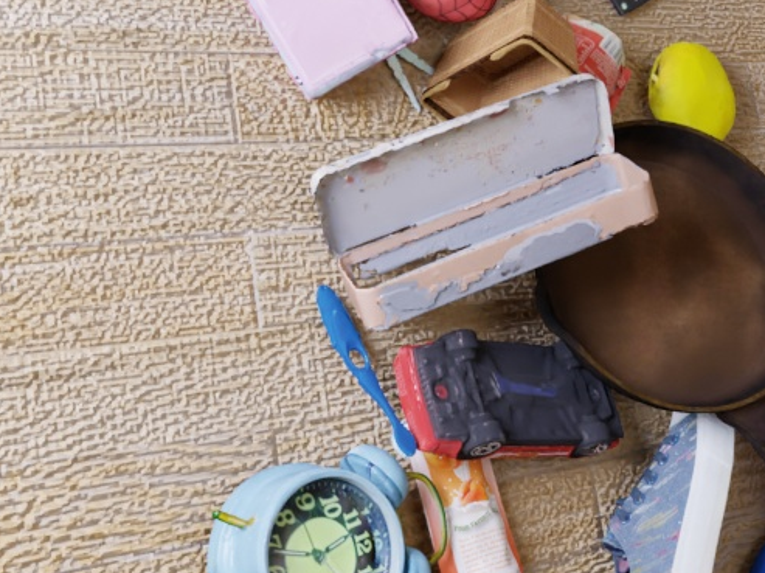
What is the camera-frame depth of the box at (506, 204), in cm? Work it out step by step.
Opposite edges: (346, 297), (648, 177)
Real span across the view ≈ 21.8 cm
Span in the image = √((648 - 346)² + (297 - 177)²) = 325 px
Focal length ≈ 1420 px
Distance = focal length × real span / span in the image = 1420 × 21.8 / 325 = 95.2 cm
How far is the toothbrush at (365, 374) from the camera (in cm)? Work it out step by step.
Opposite edges: (318, 286), (407, 457)
Real span across the view ≈ 12.6 cm
Span in the image = √((407 - 318)² + (457 - 286)²) = 193 px
Distance = focal length × real span / span in the image = 1420 × 12.6 / 193 = 92.7 cm
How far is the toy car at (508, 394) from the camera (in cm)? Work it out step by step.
Opposite edges: (398, 397), (610, 391)
Real span across the view ≈ 14.7 cm
Span in the image = √((610 - 398)² + (397 - 391)²) = 212 px
Distance = focal length × real span / span in the image = 1420 × 14.7 / 212 = 98.5 cm
